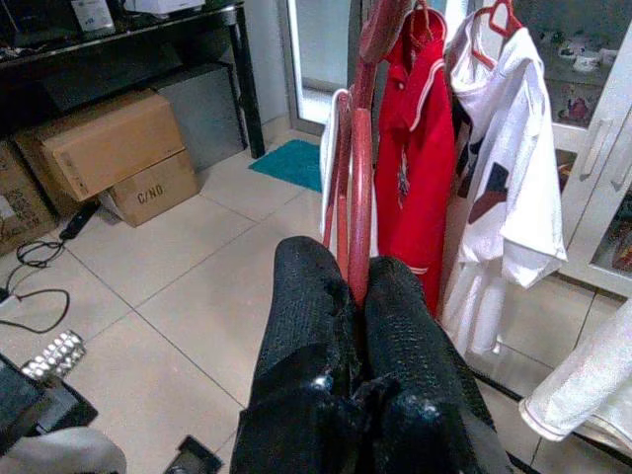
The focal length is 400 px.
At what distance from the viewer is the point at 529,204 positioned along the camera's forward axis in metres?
0.416

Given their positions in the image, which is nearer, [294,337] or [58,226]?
[294,337]

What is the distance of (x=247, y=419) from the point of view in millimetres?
62

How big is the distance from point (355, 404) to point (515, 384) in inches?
41.32

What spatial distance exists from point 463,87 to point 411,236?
0.207 metres

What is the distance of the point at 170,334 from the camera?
1.156 m

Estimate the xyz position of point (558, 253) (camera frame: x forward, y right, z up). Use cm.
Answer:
(42.1, 26.1, -2.4)

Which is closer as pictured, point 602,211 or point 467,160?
point 467,160

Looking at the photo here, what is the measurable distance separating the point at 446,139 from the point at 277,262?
44.5cm

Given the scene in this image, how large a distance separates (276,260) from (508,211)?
40.8 cm

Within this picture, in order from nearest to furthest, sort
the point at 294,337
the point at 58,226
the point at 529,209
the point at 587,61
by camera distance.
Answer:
the point at 294,337 < the point at 529,209 < the point at 587,61 < the point at 58,226

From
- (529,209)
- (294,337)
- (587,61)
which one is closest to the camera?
(294,337)

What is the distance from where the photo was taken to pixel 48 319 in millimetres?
1254

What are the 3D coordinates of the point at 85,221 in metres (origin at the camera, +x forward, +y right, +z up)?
(1.674, -0.966, 0.038)

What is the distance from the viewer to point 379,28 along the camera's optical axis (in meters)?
0.083

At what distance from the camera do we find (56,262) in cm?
148.9

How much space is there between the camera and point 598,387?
443 mm

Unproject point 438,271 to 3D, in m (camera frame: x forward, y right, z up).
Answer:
(0.620, 0.195, -0.063)

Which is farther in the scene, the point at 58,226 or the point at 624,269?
the point at 58,226

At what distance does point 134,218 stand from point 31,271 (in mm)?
402

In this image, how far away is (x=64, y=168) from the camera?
1364mm

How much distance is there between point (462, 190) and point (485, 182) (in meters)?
0.084

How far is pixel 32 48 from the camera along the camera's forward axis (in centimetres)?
122.1
